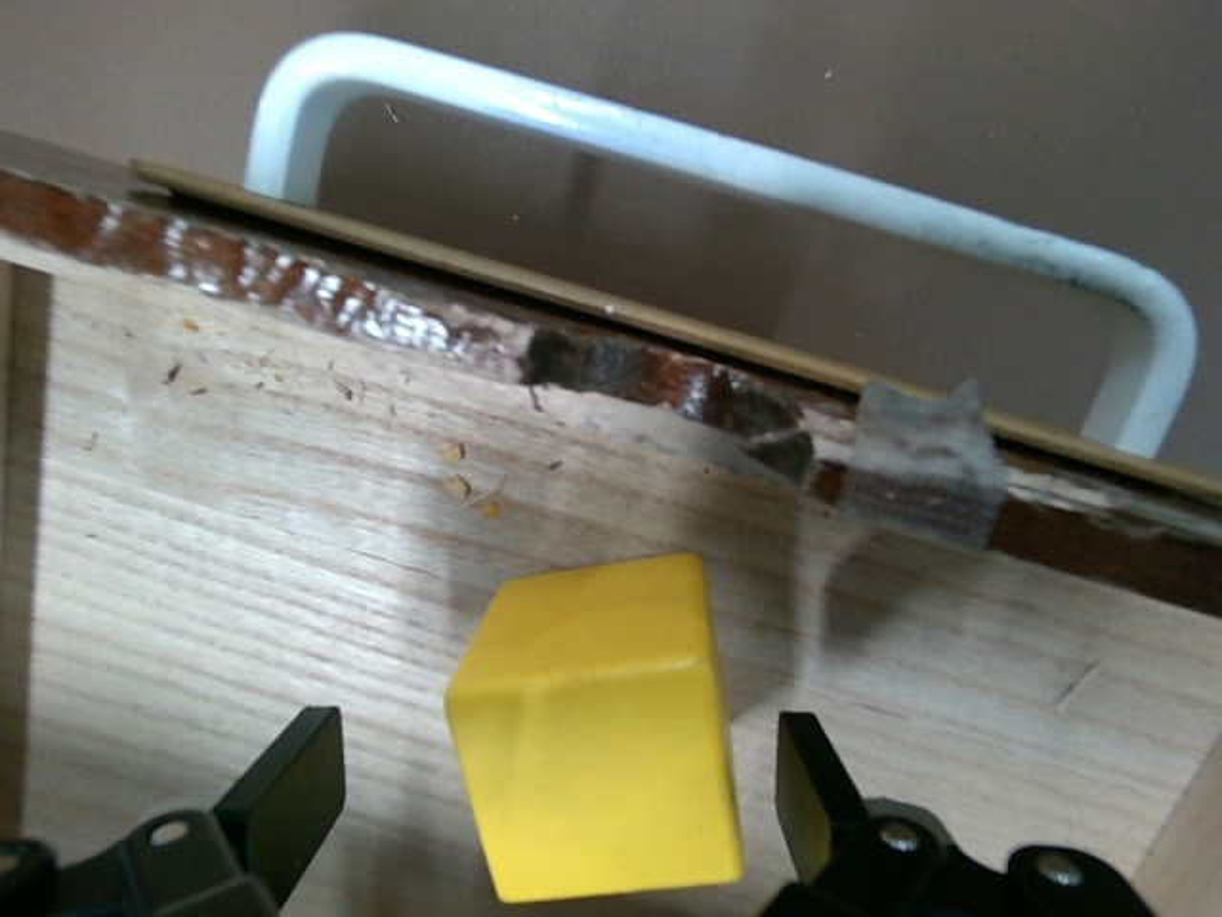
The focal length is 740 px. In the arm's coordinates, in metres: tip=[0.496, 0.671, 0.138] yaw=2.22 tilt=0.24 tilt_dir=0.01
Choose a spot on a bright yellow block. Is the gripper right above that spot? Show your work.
Bright yellow block: at (602, 725)
Where the gripper would land: (567, 730)
Error right in the picture ≈ 0.013 m
Error up in the picture ≈ 0.023 m
Picture right, in the arm's axes = (cos(yaw), sin(yaw)) = (cos(2.22), sin(2.22)) = (-0.605, 0.797)
Picture up, in the arm's axes = (-sin(yaw), cos(yaw)) = (-0.797, -0.605)
Move = error right × picture right + error up × picture up = 0.013 × (-0.605, 0.797) + 0.023 × (-0.797, -0.605) = (-0.026, -0.004) m
Goal = tip + move = (0.496, 0.671) + (-0.026, -0.004) = (0.470, 0.667) m
Length of the move = √((-0.026)² + (-0.004)²) = 0.026 m
Lined up (within 0.02 m)? 0.026 ≥ 0.02, so no
